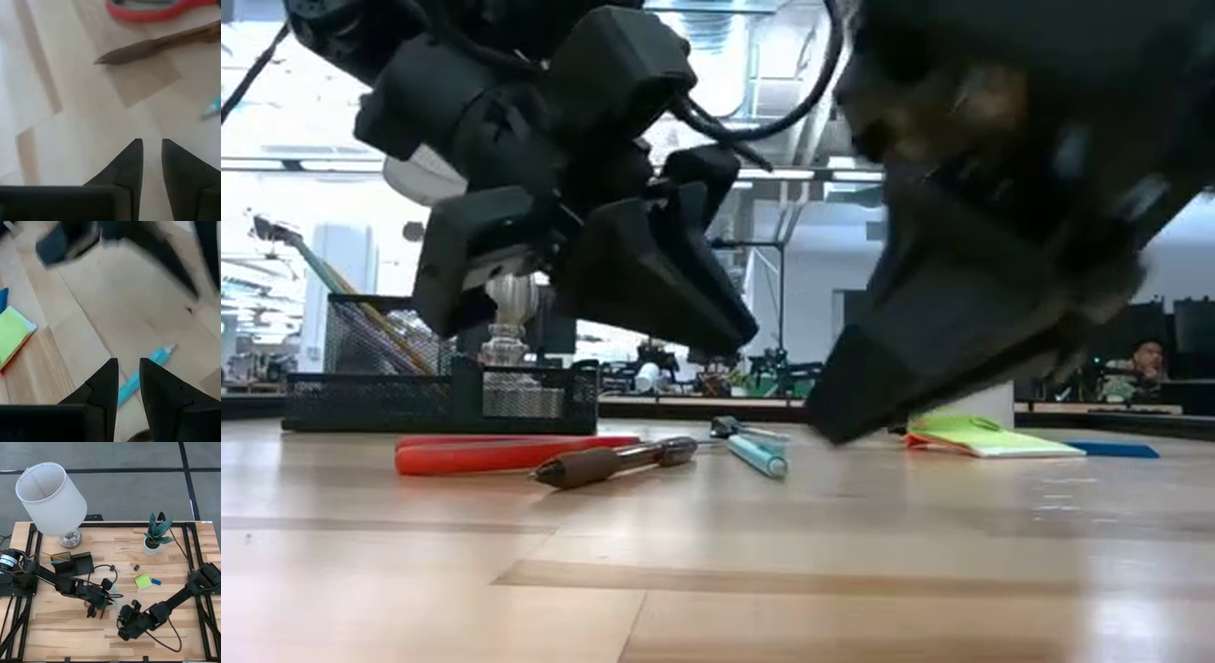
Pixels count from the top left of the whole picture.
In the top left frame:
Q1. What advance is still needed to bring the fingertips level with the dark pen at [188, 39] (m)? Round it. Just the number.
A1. 0.07

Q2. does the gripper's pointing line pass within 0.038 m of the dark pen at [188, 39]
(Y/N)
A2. N.

